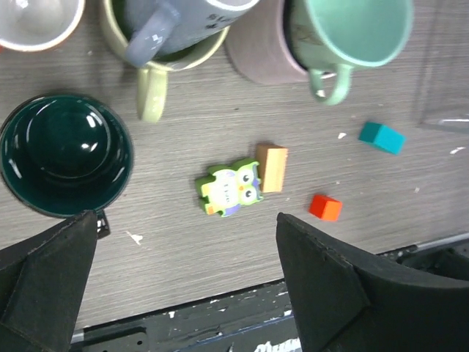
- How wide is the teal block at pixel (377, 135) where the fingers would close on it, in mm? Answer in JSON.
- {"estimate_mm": 29}
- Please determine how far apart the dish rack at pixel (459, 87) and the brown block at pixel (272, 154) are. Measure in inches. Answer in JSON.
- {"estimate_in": 12.9}
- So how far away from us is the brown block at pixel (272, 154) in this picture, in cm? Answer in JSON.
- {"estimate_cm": 34.1}
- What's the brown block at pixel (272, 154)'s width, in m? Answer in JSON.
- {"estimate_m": 0.028}
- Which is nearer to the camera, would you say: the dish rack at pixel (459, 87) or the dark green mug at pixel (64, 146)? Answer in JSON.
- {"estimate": "dark green mug"}
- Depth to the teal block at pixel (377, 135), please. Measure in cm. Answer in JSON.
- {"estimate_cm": 38.4}
